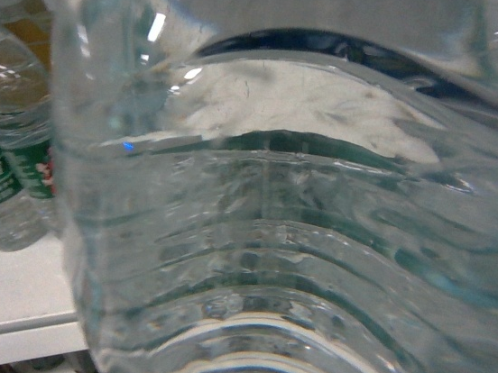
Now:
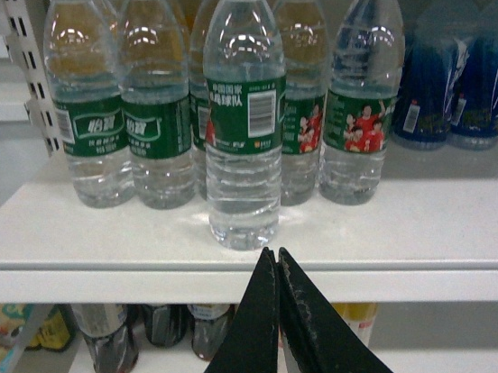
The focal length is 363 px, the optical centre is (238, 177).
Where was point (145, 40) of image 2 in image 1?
out of view
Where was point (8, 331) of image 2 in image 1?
out of view
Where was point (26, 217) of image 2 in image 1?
out of view
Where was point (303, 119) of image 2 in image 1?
[41, 164]
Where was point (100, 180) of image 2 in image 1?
out of view
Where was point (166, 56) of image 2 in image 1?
out of view
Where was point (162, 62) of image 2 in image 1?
out of view
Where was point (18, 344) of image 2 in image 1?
out of view
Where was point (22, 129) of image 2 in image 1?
out of view
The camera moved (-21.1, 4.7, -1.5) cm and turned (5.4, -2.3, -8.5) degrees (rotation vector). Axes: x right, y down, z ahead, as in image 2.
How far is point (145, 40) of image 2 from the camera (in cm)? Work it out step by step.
Same point in image 1: out of view, so can't triangulate
Depth by eye ≈ 30.0 cm
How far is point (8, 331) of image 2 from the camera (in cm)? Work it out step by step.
Same point in image 1: out of view, so can't triangulate
Depth by eye ≈ 48.9 cm
